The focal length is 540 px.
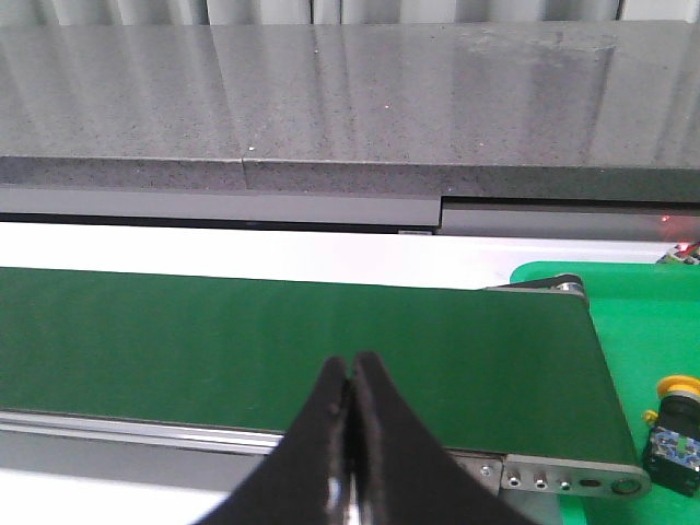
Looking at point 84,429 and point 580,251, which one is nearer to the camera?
point 84,429

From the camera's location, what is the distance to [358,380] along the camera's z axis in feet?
0.324

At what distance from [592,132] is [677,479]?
386 millimetres

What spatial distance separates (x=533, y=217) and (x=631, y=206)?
0.333 ft

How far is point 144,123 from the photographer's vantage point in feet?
2.230

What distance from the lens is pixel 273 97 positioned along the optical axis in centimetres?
74.3

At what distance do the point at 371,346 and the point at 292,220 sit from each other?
0.952 ft

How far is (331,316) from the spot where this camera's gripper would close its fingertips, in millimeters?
304

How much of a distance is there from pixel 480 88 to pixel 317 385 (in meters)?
0.721

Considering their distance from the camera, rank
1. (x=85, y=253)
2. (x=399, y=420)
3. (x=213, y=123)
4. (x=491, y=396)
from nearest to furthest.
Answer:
1. (x=399, y=420)
2. (x=491, y=396)
3. (x=85, y=253)
4. (x=213, y=123)

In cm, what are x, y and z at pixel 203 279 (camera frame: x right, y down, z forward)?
(-12.2, 2.5, 46.3)

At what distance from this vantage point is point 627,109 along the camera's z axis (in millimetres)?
667

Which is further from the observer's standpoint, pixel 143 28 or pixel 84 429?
pixel 143 28

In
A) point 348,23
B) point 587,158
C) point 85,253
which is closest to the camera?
point 587,158

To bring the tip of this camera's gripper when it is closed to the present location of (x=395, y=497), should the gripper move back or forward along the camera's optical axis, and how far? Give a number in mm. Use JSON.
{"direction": "back", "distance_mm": 51}

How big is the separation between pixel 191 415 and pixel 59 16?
3.905ft

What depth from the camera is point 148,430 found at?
350mm

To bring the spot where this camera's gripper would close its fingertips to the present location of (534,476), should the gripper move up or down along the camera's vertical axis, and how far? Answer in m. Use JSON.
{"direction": "down", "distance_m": 0.100}

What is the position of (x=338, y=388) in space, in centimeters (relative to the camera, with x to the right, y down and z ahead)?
(-0.1, 2.5, 9.5)

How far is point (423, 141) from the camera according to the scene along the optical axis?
2.014 ft

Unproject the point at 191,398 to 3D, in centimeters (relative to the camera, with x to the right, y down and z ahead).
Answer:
(-10.3, 9.9, 36.0)

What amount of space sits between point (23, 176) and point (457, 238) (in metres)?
0.513

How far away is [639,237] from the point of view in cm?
60.6

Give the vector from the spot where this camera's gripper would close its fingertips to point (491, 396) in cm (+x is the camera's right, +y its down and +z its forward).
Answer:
(9.2, 6.4, 23.6)

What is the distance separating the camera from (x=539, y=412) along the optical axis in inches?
13.40

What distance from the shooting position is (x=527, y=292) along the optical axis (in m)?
0.433

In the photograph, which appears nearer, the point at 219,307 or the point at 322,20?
the point at 219,307
